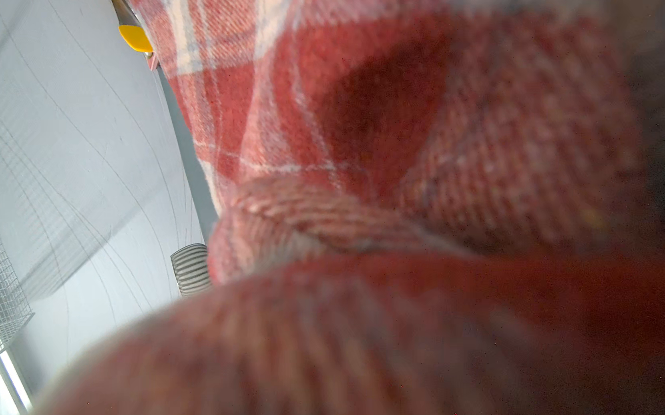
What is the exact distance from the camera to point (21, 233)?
512mm

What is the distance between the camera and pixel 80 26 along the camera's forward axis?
529 mm

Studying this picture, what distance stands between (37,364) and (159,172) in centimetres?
45.6

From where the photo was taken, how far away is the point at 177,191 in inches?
25.91

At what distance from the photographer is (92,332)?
1.946 ft

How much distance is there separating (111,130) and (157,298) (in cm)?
38.1

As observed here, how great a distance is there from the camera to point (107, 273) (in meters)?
0.596

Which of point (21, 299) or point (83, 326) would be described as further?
point (83, 326)

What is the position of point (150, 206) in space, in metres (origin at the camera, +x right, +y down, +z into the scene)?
(-0.436, -0.001, 0.629)

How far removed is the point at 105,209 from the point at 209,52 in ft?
2.157

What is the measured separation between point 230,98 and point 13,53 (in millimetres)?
695

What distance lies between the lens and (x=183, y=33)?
0.119 meters

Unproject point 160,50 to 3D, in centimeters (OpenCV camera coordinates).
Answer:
(-9.8, -8.3, 15.3)

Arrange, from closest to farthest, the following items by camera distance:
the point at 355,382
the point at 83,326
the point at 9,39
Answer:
the point at 355,382
the point at 9,39
the point at 83,326

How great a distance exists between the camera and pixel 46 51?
505mm

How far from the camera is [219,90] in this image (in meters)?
0.112

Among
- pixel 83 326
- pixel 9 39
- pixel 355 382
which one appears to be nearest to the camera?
pixel 355 382

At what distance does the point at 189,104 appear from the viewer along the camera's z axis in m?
0.136

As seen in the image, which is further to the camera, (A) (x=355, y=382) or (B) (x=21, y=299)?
(B) (x=21, y=299)

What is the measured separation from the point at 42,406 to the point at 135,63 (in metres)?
0.718

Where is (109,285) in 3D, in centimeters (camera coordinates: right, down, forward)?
(-51.6, 16.8, 60.1)

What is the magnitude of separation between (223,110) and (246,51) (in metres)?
0.028

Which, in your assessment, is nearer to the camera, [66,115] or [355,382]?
[355,382]
